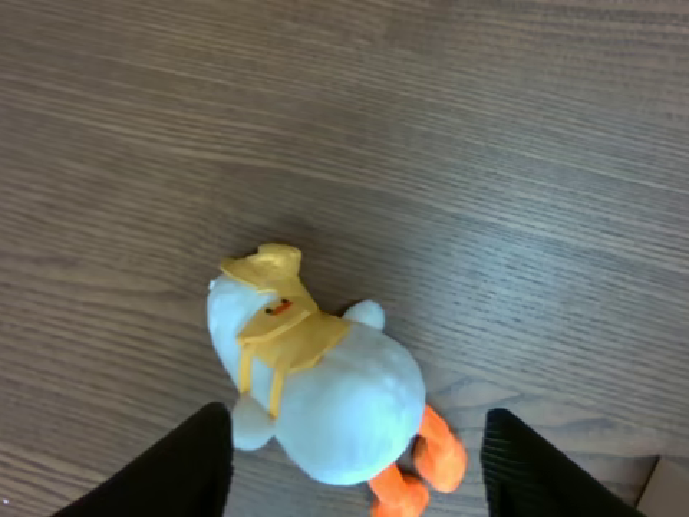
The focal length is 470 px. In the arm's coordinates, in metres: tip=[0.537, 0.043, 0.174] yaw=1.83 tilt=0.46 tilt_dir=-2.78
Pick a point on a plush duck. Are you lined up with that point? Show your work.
Plush duck: at (325, 375)
Going straight down, the gripper lands at: (370, 332)
Gap right in the image ≈ -0.019 m
Gap up in the image ≈ -0.017 m
Image right, in the arm's axes = (cos(yaw), sin(yaw)) = (cos(1.83), sin(1.83)) = (-0.256, 0.967)
Image up, in the arm's axes = (-sin(yaw), cos(yaw)) = (-0.967, -0.256)
Move = gap right × image right + gap up × image up = -0.019 × (-0.256, 0.967) + (-0.017) × (-0.967, -0.256) = (0.021, -0.014) m
Goal = tip + move = (0.537, 0.043) + (0.021, -0.014) = (0.558, 0.029) m
Length of the move = √(0.021² + (-0.014)²) = 0.025 m
Lined up (within 0.02 m)? 0.025 ≥ 0.02, so no
